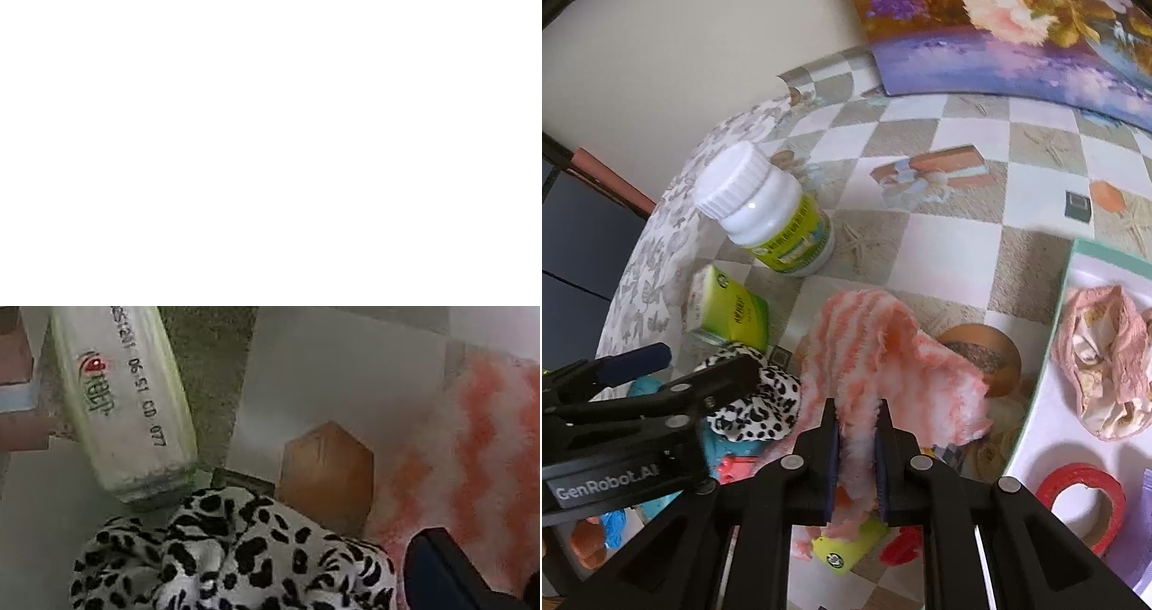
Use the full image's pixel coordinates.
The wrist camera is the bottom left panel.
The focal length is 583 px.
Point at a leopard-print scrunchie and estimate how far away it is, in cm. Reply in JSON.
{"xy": [246, 590], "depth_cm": 11.4}
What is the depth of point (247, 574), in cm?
11.6
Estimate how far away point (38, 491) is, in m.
0.17
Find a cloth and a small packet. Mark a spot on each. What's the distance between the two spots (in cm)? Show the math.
Cloth: at (511, 476), depth ≈ 13.3 cm
Small packet: at (122, 391), depth ≈ 11.8 cm
Gap across the image ≈ 9.9 cm
Depth gap = 13.3 - 11.8 = 1.5 cm
Total distance = √(gap across the image² + depth gap²) = √(9.9² + 1.5²) = 10.0 cm
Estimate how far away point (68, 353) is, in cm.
12.1
